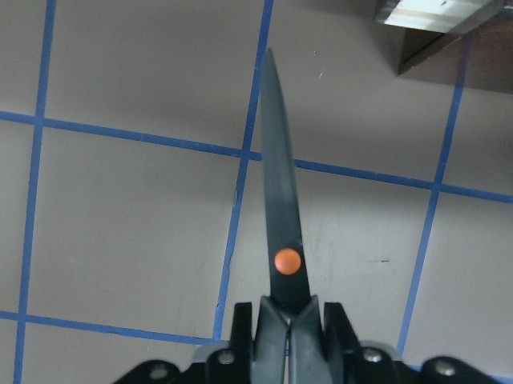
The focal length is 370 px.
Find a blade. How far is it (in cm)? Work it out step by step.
Location: (289, 288)
Edge pixels: (262, 73), (292, 314)
Apparent size = sqrt((292 - 262)^2 + (314 - 73)^2) = 243 px
Real size: about 10.4 cm
Distance from the camera = focal length * real size / apparent size = 370 * 10.4 / 243 = 15.8 cm
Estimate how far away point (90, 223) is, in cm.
44.5
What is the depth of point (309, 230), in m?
0.457
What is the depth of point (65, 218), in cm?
44.4
